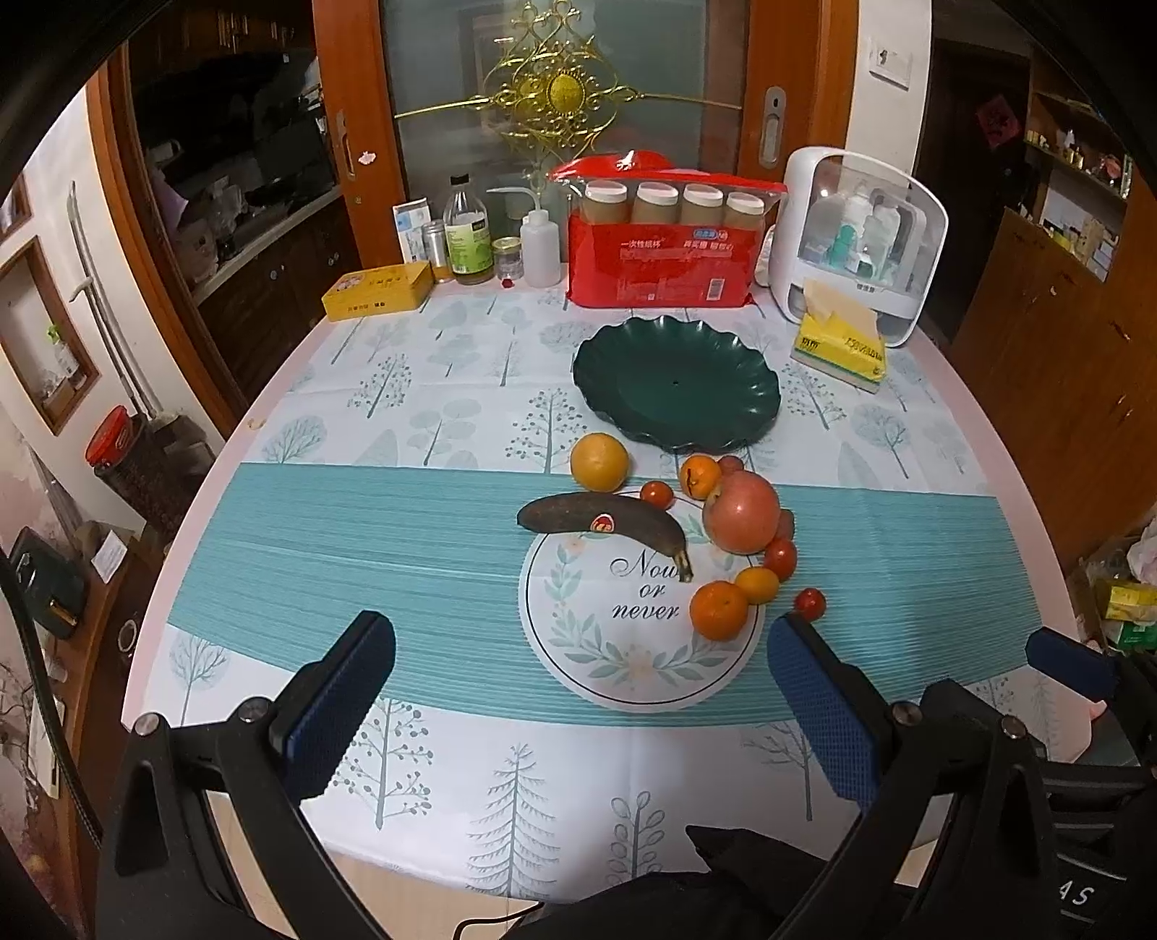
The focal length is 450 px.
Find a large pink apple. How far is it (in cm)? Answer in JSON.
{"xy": [742, 512], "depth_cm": 33.4}
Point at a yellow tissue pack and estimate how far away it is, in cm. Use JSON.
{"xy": [838, 343], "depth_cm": 49.7}
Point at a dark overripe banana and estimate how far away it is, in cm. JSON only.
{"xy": [604, 518], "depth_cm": 36.7}
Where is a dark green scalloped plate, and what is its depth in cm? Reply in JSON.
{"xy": [677, 387], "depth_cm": 50.2}
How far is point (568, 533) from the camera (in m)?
0.389
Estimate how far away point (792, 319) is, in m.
0.610
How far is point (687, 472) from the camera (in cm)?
38.6
